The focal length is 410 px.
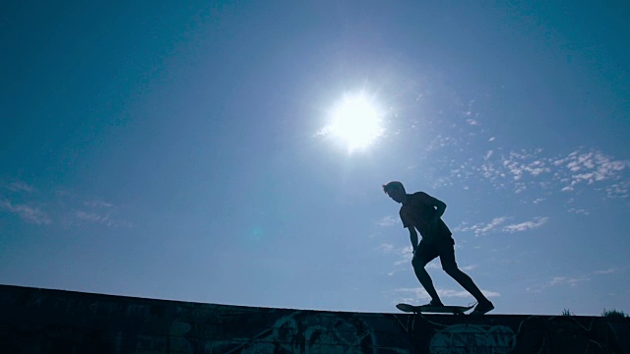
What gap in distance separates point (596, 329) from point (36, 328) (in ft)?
29.5

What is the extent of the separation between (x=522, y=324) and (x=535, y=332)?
0.24 meters

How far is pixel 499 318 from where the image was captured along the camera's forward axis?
23.2ft

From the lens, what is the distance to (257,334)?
6.61m

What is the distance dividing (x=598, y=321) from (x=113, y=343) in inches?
316

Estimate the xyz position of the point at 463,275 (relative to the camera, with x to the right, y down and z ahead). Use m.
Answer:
(2.74, 1.83, 7.58)

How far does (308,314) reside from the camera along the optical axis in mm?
6824

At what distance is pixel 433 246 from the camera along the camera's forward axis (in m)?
7.85

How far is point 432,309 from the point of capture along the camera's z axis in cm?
717

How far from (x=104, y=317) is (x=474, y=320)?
603 cm

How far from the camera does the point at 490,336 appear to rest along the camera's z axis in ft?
22.9

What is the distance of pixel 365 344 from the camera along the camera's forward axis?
677 centimetres

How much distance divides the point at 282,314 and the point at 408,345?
85.3 inches

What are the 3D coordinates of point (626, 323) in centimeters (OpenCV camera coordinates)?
(547, 257, 720)

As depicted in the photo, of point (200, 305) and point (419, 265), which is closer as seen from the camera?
point (200, 305)

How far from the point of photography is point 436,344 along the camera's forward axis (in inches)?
271

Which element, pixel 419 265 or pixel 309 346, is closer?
pixel 309 346

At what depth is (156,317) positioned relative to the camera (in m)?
6.41

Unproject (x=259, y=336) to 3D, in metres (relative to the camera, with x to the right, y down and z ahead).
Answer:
(-0.90, 2.58, 6.60)

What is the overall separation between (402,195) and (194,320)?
448 centimetres
